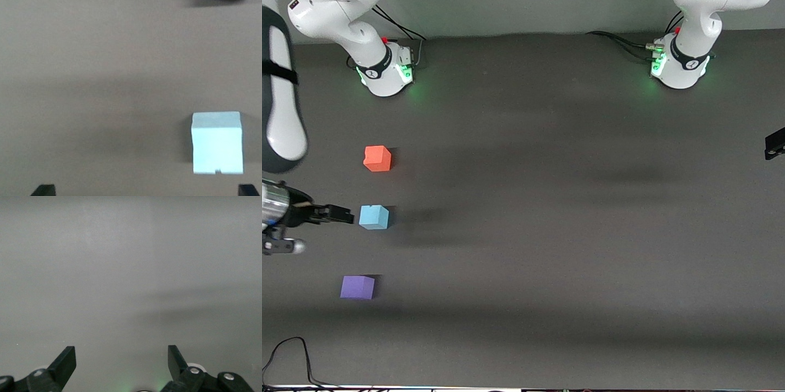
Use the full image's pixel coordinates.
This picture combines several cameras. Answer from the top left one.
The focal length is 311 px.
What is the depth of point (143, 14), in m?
0.406
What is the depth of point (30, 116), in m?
0.468
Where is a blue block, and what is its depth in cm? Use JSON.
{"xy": [217, 143], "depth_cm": 35.6}
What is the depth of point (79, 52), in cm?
43.2
